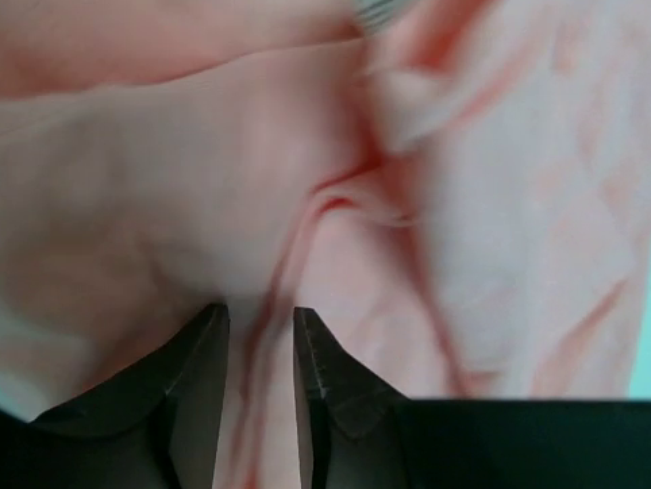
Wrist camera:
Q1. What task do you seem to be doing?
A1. Handling or folding cloth

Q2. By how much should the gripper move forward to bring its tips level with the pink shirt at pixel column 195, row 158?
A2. ~0.7 inches

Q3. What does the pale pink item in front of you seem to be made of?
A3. It seems to be made of soft fabric.

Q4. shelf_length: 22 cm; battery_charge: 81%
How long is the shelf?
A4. 22 cm

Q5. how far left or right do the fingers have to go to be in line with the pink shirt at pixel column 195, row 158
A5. left: 0.6 inches

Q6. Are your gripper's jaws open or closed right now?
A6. They are slightly open, with a narrow gap between the tips.

